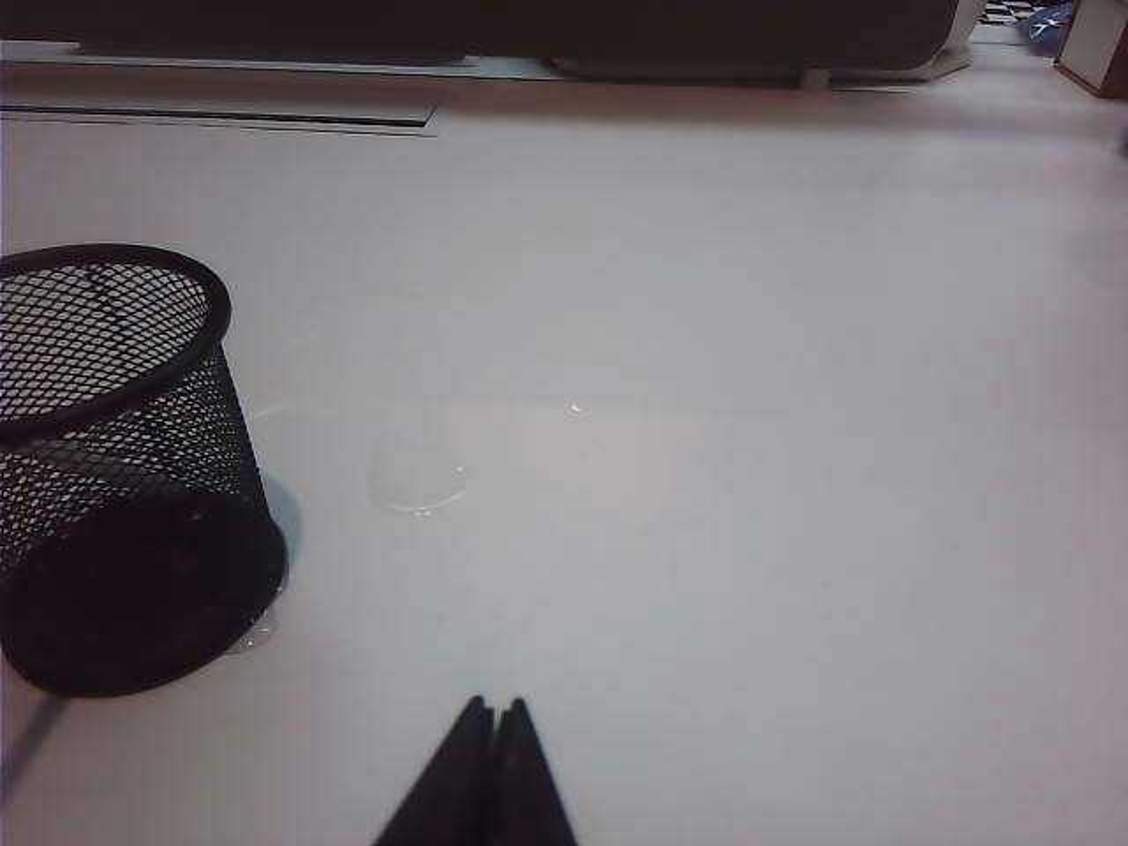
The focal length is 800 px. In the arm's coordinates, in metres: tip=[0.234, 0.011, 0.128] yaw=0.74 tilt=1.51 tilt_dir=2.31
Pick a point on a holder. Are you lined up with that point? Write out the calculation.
Holder: pixel (111, 462)
Spot straight below the gripper: below the picture
Offset right in the picture ≈ -0.107 m
Offset up in the picture ≈ 0.098 m
Picture right, in the arm's axes = (cos(yaw), sin(yaw)) = (cos(0.74), sin(0.74)) = (0.738, 0.674)
Picture up, in the arm's axes = (-sin(yaw), cos(yaw)) = (-0.674, 0.738)
Move = offset right × picture right + offset up × picture up = -0.107 × (0.738, 0.674) + 0.098 × (-0.674, 0.738) = (-0.145, 0.000) m
New position = tip + move = (0.234, 0.011) + (-0.145, 0.000) = (0.089, 0.011) m
Length of the move = √((-0.145)² + 0.000²) = 0.145 m
Lined up (within 0.02 m)? 0.145 ≥ 0.02, so no
